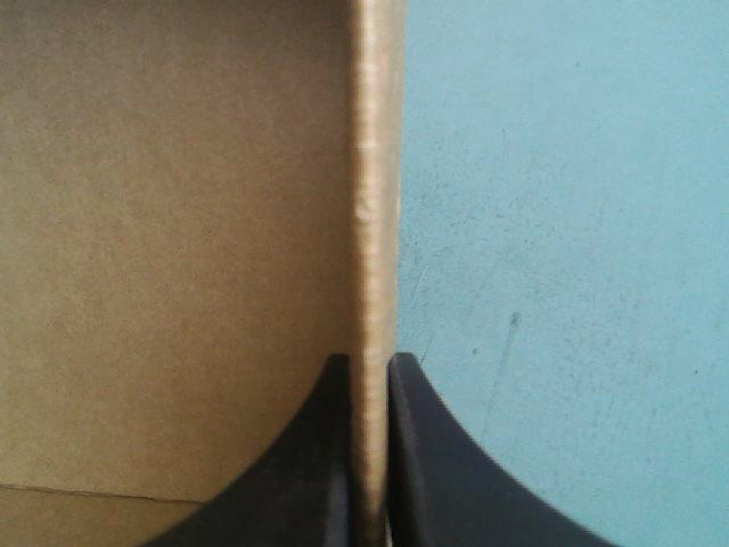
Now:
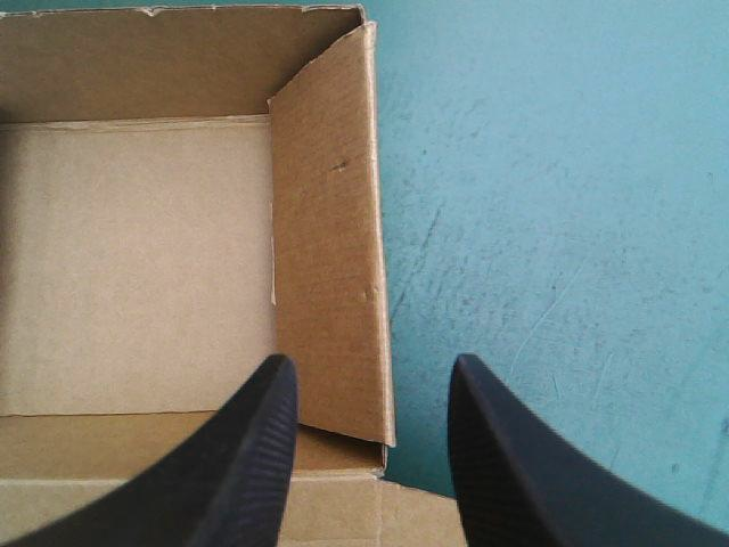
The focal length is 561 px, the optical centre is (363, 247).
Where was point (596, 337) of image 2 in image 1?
[415, 253]
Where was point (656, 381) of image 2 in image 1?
[461, 284]
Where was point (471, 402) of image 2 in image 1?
on the gripper
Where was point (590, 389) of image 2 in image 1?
[410, 292]
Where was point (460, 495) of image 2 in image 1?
on the gripper
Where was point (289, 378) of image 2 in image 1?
on the gripper
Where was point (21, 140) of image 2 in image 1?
out of view
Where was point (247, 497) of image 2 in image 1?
on the gripper
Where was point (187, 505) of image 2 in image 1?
on the gripper
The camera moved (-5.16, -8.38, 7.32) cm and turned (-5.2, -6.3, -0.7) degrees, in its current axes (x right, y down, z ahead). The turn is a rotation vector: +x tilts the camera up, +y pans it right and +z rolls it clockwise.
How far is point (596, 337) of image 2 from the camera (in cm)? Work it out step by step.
Match in image 1: (415, 253)
Lens distortion: small
Corrected for the turn = (415, 253) rotated by (5.2, 6.3, 0.7) degrees = (479, 203)
Disparity in y = 203 - 337 = -134 px
Pixels from centre = 203 - 247 = -44 px
Depth = (focal length × move down - pixels from centre × move ahead) / disparity = (561 × (-8.38) - (-44) × 7.32) / (-134) = (-4701.18 - (-322.08)) / (-134) = -4379.1 / (-134) = 32.7 cm
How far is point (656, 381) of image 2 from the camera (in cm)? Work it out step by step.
Match in image 1: (461, 284)
Lens distortion: small
Corrected for the turn = (461, 284) rotated by (5.2, 6.3, 0.7) degrees = (526, 235)
Disparity in y = 235 - 381 = -146 px
Pixels from centre = 235 - 247 = -12 px
Depth = (focal length × move down - pixels from centre × move ahead) / disparity = (561 × (-8.38) - (-12) × 7.32) / (-146) = (-4701.18 - (-87.84)) / (-146) = -4613.34 / (-146) = 31.6 cm
